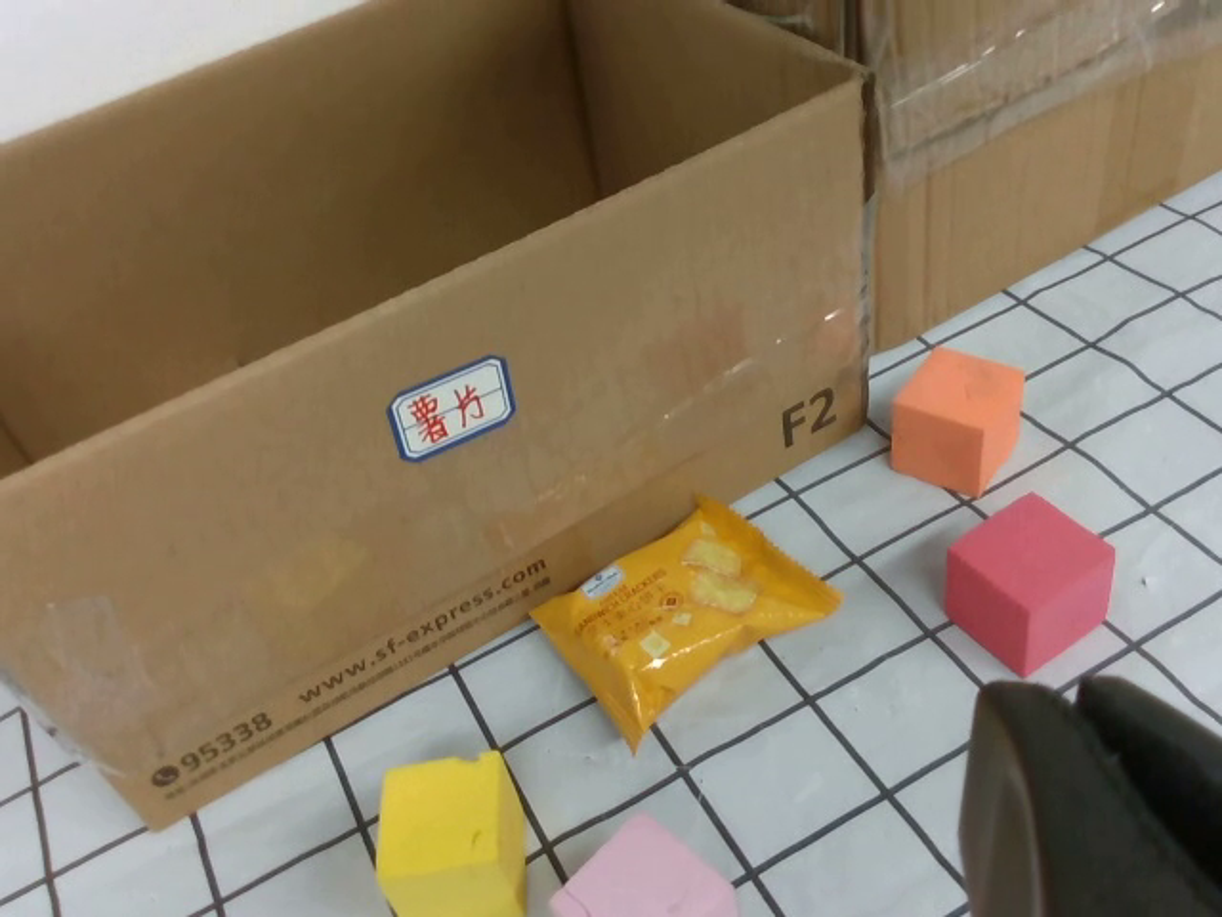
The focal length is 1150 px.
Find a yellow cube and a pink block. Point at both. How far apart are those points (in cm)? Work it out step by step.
Yellow cube: pixel (451, 831), depth ≈ 31.9 cm
Pink block: pixel (1028, 574), depth ≈ 34.9 cm
Gap across the image ≈ 18.3 cm
Depth gap = 34.9 - 31.9 = 3.0 cm
Total distance = sqrt(gap across the image^2 + depth gap^2) = sqrt(18.3^2 + 3.0^2) = 18.5 cm
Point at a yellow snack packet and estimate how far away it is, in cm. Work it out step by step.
Position in the image: (701, 593)
Opposite edges: (584, 680), (774, 548)
Apparent size = sqrt((774 - 584)^2 + (680 - 548)^2) = 231 px
Physical size ≈ 7.8 cm
Depth = focal length * physical size / apparent size = 1150 * 7.8 / 231 = 38.8 cm
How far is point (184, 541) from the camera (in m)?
0.311
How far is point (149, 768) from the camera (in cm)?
35.6
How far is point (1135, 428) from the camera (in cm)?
43.0
